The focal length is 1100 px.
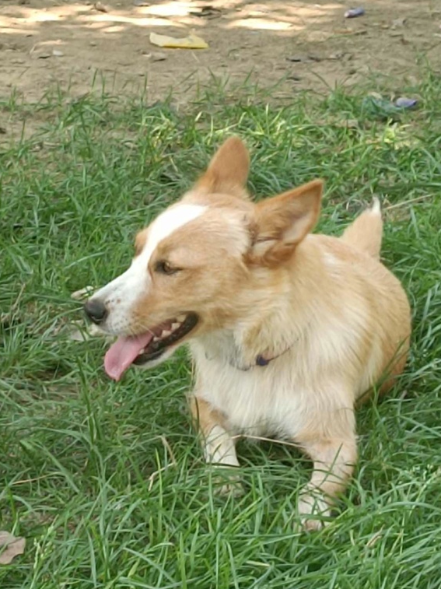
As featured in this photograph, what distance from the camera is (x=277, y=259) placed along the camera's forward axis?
10.2 feet

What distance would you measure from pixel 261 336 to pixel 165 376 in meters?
0.58

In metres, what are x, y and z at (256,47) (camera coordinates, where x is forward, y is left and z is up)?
(6.52, -0.21, 1.47)

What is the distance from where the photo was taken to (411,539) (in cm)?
278

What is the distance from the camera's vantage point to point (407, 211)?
4.70 m

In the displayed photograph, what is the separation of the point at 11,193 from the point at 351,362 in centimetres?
189

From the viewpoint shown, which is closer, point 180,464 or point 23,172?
point 180,464

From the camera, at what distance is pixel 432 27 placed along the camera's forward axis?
267 inches

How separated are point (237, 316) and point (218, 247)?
0.68 feet

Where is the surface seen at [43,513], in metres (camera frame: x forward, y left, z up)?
(3.00, 0.48, -0.60)

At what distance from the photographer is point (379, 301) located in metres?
3.53

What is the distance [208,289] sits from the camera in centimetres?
306

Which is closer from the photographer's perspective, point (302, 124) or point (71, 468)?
point (71, 468)

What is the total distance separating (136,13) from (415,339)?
3.98 metres

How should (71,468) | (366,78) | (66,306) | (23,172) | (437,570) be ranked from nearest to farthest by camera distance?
(437,570) < (71,468) < (66,306) < (23,172) < (366,78)

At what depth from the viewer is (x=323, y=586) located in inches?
103

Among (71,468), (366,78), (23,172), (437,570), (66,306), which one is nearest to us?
(437,570)

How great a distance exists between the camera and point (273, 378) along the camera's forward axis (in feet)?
10.5

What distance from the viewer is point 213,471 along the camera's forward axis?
3040 mm

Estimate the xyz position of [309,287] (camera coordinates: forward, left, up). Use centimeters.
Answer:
(323, -26, 2)

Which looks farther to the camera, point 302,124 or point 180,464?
point 302,124

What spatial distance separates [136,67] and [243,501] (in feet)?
12.2

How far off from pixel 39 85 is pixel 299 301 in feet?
10.1
